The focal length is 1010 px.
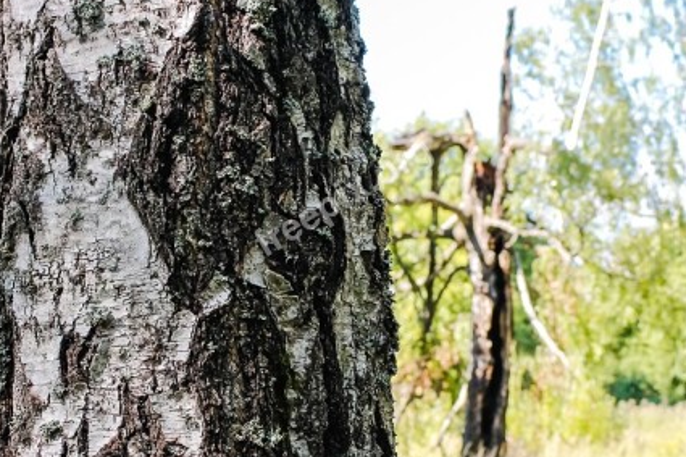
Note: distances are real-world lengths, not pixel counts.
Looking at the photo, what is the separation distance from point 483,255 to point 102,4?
7.33 m

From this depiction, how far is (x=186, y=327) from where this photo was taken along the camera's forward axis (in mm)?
1123

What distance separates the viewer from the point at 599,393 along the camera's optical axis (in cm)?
1086

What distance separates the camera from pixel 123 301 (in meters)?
1.14

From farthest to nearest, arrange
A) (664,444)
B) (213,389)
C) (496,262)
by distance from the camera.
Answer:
(664,444), (496,262), (213,389)

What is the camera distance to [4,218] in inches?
48.1

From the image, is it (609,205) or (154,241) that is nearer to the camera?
(154,241)

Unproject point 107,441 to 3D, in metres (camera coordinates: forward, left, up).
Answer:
(1.13, 0.26, -0.24)

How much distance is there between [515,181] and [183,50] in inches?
324

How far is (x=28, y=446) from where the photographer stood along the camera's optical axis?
117 centimetres

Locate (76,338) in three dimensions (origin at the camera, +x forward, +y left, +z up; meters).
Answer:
(1.15, 0.30, -0.12)

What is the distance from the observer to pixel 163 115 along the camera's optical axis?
1150 mm

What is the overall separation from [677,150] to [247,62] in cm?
1034

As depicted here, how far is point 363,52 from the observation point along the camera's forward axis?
1.32 m

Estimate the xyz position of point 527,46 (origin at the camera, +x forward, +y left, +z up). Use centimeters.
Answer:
(935, -170, 168)

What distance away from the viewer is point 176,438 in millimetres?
1112

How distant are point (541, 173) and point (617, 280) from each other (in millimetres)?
1425

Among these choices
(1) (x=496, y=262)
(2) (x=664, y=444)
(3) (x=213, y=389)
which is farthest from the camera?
(2) (x=664, y=444)

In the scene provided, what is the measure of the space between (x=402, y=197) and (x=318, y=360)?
24.0 feet

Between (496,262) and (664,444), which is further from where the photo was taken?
(664,444)

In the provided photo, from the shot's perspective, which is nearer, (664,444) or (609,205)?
(609,205)

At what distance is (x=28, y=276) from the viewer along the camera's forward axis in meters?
1.19

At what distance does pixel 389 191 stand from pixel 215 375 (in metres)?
8.27
